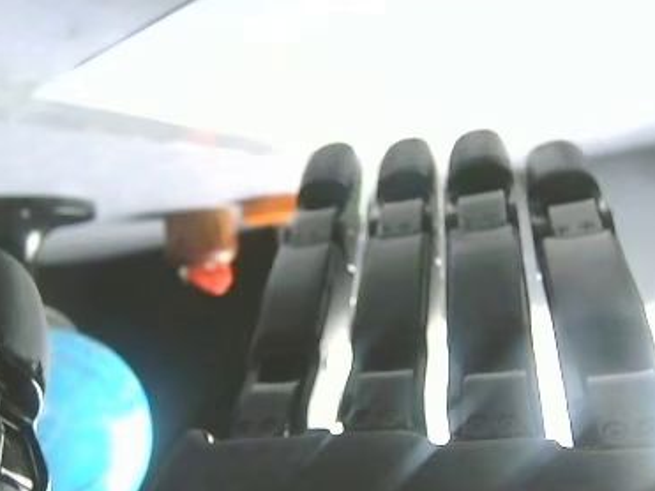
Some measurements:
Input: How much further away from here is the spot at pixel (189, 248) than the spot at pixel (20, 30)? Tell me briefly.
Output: I'd say 36.4 cm.
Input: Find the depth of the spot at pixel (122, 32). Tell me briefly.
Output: It's roughly 16.1 cm from the lens.
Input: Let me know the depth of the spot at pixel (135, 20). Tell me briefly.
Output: 15.5 cm.
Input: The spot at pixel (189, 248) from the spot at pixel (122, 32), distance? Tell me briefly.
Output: Close to 36.7 cm.
